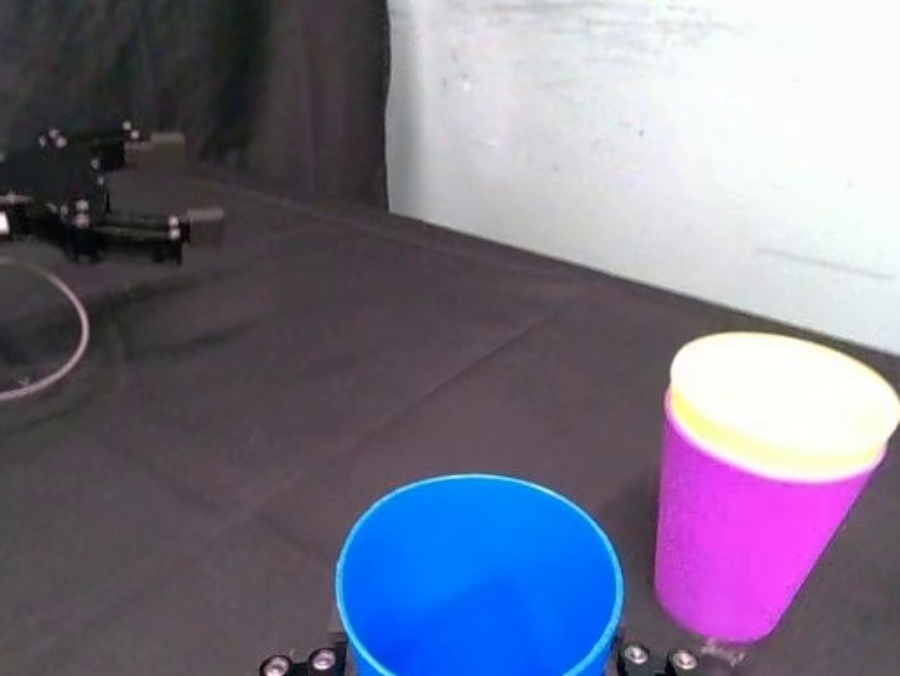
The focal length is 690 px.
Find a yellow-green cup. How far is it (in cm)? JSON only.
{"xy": [784, 399], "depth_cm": 20.0}
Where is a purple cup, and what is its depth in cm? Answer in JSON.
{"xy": [744, 540], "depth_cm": 20.5}
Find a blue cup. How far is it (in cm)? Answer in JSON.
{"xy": [477, 603], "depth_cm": 18.2}
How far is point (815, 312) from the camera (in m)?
0.674
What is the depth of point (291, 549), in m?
0.278
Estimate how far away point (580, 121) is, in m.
0.765
